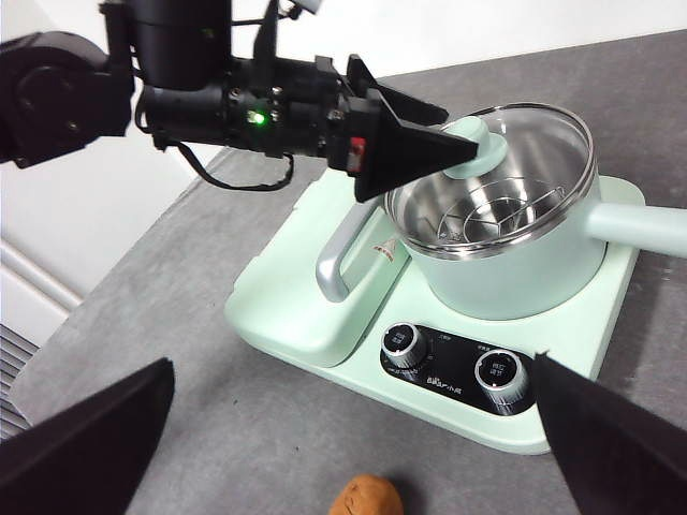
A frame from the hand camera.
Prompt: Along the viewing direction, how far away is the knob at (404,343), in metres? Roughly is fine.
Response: About 0.39 metres.

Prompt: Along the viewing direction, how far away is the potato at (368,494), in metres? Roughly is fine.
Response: About 0.36 metres.

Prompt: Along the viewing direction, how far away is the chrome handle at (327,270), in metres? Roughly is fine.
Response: About 0.42 metres.

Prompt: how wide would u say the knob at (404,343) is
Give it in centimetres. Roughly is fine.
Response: Close to 4 centimetres.

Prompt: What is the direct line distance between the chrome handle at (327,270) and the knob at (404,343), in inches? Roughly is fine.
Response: About 4 inches, straight-line.

